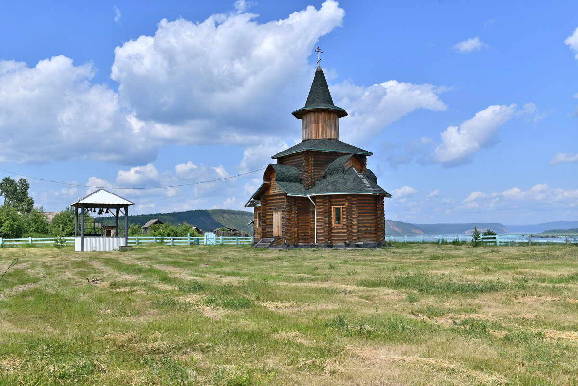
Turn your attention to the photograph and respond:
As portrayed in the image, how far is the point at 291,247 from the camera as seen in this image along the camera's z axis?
3359 centimetres

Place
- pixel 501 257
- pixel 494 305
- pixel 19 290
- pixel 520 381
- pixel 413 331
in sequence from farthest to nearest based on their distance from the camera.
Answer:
1. pixel 501 257
2. pixel 19 290
3. pixel 494 305
4. pixel 413 331
5. pixel 520 381

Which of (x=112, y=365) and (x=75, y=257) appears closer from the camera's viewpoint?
(x=112, y=365)

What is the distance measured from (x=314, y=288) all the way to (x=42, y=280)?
1043 centimetres

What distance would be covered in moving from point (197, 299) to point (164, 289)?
239 centimetres

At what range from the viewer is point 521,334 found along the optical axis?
7.20 m

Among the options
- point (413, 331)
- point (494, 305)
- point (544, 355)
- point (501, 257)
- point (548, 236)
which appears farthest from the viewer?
point (548, 236)

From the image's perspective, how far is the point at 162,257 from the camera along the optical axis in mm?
25875

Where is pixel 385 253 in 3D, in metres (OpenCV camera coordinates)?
(6.41, 3.98, 27.27)

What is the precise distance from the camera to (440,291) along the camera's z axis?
38.9ft

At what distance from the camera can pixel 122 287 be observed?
1344 cm

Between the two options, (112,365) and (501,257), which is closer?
(112,365)

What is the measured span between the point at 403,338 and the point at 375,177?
33353 mm

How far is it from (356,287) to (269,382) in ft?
26.9

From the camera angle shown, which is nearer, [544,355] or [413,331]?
[544,355]

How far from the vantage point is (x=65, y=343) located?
6.41 meters

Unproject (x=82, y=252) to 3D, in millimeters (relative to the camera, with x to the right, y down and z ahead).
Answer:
(-16056, 4590, 31938)

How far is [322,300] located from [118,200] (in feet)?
89.1

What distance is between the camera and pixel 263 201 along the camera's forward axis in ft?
119

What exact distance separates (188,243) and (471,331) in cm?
3839

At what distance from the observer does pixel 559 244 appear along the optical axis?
35.1m

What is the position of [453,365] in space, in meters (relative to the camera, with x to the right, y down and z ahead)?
(2.14, 2.25, 5.36)

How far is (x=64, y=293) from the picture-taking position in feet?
38.8
